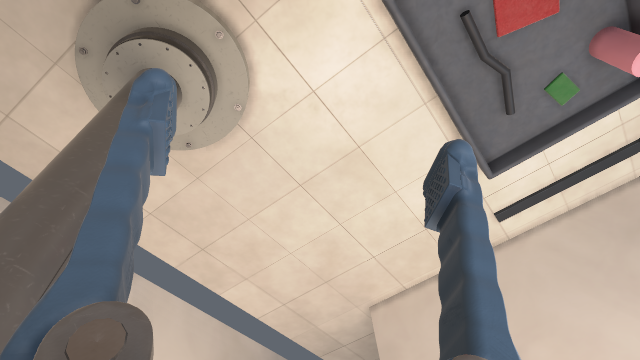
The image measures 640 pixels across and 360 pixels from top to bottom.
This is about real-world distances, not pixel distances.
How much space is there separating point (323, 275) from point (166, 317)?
81.3cm

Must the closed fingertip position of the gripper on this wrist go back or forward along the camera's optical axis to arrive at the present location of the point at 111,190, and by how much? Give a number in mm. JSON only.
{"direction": "back", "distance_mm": 77}

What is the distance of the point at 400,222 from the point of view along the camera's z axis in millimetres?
1708

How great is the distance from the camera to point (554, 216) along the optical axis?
175.7cm

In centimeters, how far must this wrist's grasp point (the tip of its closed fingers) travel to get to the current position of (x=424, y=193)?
6.4

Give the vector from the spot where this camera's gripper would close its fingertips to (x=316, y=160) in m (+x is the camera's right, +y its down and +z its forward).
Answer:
(-0.010, -0.057, 1.292)

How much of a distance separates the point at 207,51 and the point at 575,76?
129.9 centimetres

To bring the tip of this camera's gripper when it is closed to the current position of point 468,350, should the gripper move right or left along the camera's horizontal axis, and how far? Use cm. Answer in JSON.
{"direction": "right", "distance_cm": 4.1}

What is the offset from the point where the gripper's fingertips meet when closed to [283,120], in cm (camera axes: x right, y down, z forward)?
(-13.2, -20.1, 117.6)

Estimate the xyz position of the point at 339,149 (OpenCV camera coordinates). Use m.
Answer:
(0.078, -0.122, 1.444)

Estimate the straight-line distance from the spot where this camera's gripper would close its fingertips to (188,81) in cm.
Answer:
104.2

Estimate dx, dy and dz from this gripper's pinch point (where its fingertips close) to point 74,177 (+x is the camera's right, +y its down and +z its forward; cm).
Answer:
(-42.8, 1.8, 45.8)

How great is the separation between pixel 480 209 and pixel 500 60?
4.349ft

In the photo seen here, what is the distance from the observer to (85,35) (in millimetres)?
1087

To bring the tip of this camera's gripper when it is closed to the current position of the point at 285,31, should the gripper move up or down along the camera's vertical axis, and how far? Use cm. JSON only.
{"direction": "up", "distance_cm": 45.8}

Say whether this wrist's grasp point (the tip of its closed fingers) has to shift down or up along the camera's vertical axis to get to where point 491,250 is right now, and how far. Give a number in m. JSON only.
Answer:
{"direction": "down", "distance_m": 0.045}

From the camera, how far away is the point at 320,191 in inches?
61.57

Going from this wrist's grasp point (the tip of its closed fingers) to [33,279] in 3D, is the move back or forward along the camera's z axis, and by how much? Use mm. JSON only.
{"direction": "forward", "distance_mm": 313}

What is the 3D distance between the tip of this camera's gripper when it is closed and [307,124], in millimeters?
1208

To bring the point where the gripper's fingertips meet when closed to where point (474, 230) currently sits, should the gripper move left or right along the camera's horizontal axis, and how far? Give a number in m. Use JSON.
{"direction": "right", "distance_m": 0.059}
